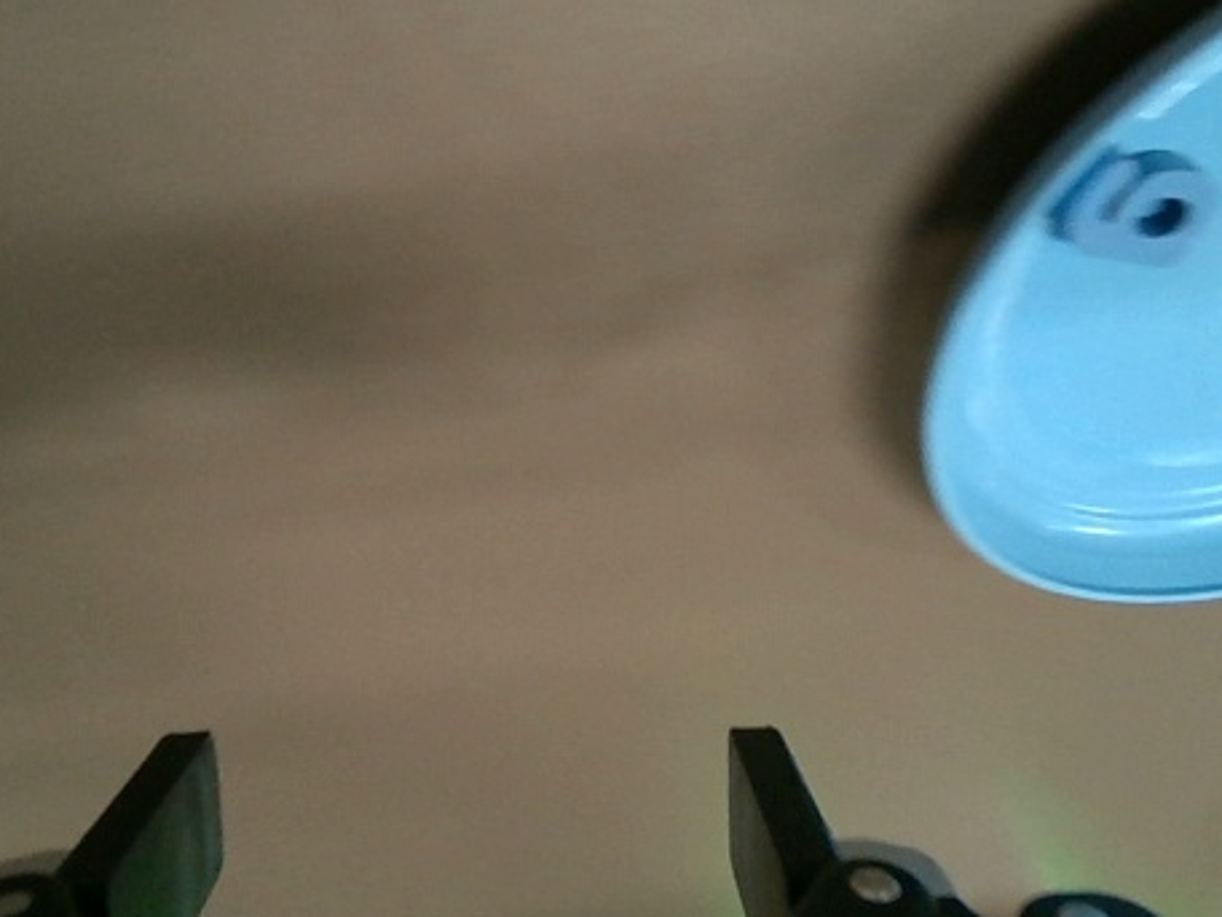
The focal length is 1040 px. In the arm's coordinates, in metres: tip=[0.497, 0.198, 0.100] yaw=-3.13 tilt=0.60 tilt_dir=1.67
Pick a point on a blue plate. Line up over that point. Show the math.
Blue plate: at (1161, 400)
Going straight down, the gripper lands at: (465, 348)
Gap right in the image ≈ 0.178 m
Gap up in the image ≈ -0.025 m
Image right, in the arm's axes = (cos(yaw), sin(yaw)) = (cos(-3.13), sin(-3.13)) = (-1.000, -0.012)
Image up, in the arm's axes = (-sin(yaw), cos(yaw)) = (0.012, -1.000)
Move = gap right · image right + gap up · image up = 0.178 · (-1.000, -0.012) + (-0.025) · (0.012, -1.000) = (-0.178, 0.023) m
Target = tip + move = (0.497, 0.198) + (-0.178, 0.023) = (0.319, 0.221) m
Length of the move = √((-0.178)² + 0.023²) = 0.179 m
Lined up before moving (within 0.02 m)? 0.179 ≥ 0.02, so no
